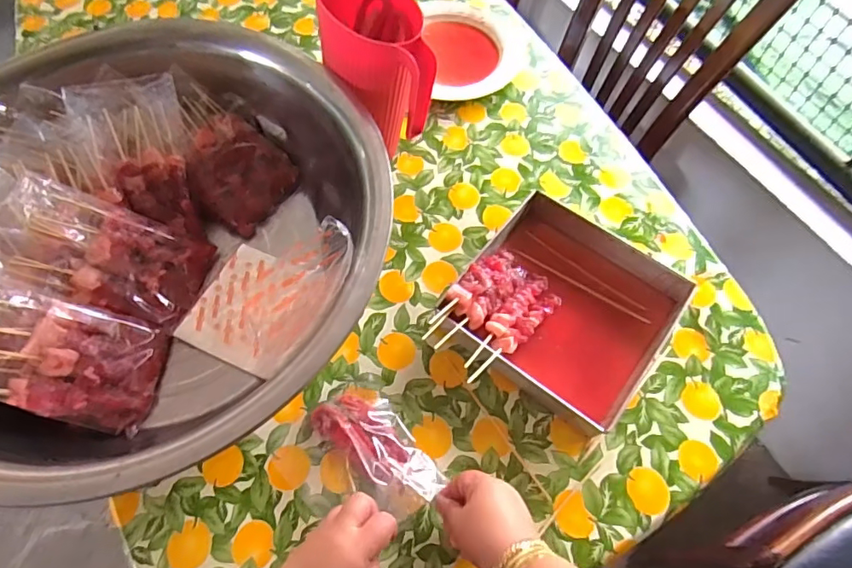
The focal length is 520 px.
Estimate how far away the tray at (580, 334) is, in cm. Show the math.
Edge pixels: (477, 259), (651, 366)
True size ≈ 25.6 cm
Apparent size = √((651 − 477)² + (366 − 259)²) = 204 px
Depth = focal length × true size ÷ apparent size = 520 × 25.6 ÷ 204 = 65.3 cm
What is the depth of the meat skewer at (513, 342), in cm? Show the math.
Edge pixels: (466, 365), (559, 297)
True size ≈ 13.8 cm
Apparent size = √((559 − 466)² + (365 − 297)²) = 115 px
Depth = focal length × true size ÷ apparent size = 520 × 13.8 ÷ 115 = 62.4 cm
